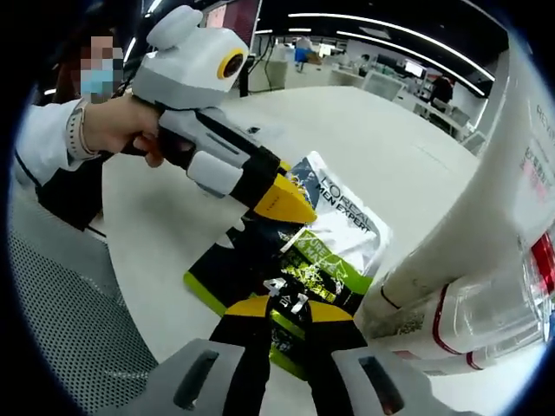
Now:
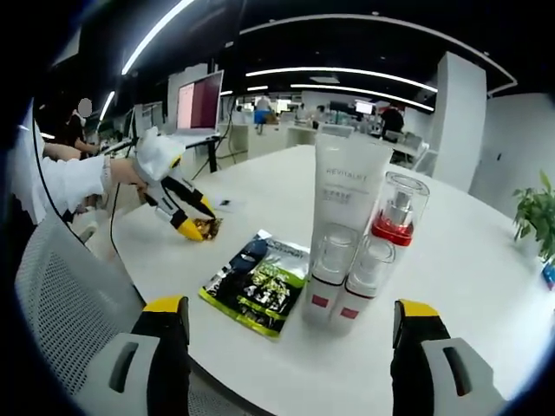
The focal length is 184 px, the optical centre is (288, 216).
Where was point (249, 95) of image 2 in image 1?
[290, 36]
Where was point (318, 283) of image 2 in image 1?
[435, 345]
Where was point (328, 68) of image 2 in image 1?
[380, 22]
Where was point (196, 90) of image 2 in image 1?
[228, 13]
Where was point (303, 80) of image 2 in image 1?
[352, 28]
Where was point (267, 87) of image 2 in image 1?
[310, 29]
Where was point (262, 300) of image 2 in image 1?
[293, 309]
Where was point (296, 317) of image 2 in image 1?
hidden
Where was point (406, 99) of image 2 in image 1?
[458, 74]
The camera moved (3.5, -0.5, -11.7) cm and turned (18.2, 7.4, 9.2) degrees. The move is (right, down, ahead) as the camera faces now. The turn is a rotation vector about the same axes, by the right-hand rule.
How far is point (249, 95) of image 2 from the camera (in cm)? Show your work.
Match in image 1: (290, 36)
Lens distortion: too large to triangulate
Estimated depth ≈ 440.4 cm
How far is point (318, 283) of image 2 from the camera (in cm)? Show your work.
Match in image 1: (435, 345)
Lens distortion: too large to triangulate
Estimated depth ≈ 14.8 cm
